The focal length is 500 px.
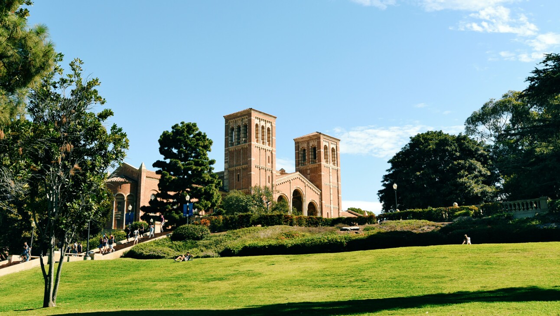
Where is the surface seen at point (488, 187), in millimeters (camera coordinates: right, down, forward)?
(21104, 3009, 50281)

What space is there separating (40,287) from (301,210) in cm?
5031

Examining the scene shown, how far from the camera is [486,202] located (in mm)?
50000

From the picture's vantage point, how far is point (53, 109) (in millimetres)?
16281

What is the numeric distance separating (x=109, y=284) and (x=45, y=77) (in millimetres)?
9961

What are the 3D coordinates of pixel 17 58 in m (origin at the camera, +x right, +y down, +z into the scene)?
(-7.58, -2.86, 14.34)

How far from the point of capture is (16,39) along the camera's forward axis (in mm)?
14359

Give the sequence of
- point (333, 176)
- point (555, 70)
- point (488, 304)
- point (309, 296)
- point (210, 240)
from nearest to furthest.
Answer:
1. point (488, 304)
2. point (309, 296)
3. point (555, 70)
4. point (210, 240)
5. point (333, 176)

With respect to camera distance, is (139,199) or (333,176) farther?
(333,176)

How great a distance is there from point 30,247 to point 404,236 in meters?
24.1

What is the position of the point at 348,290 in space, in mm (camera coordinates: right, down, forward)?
(2234, 4318, 16234)

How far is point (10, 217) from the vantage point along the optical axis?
40.5 m

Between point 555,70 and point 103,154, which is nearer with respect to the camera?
point 103,154

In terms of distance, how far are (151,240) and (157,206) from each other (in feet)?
31.3

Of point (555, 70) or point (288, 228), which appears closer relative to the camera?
point (555, 70)

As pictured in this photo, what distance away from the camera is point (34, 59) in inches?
580

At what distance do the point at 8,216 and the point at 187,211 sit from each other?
14332mm

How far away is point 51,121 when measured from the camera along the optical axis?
1634cm

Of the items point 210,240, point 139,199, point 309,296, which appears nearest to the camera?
point 309,296

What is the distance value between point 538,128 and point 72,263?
91.6 ft

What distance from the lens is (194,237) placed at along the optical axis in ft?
123

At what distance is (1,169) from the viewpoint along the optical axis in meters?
14.5

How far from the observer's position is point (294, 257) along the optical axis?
2598cm
